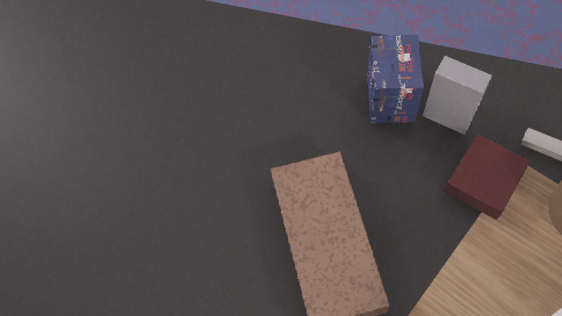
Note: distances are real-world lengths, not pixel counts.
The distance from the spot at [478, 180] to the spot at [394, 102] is 4.5 inches.
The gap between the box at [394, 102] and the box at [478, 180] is 2.5 inches.
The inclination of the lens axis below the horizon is 63°.
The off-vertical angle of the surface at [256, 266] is 90°.
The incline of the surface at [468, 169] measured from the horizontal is 0°.
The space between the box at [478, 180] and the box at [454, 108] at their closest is 0.5 inches.
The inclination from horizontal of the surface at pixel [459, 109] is 90°.
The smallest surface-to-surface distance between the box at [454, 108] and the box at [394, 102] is 0.4 inches.
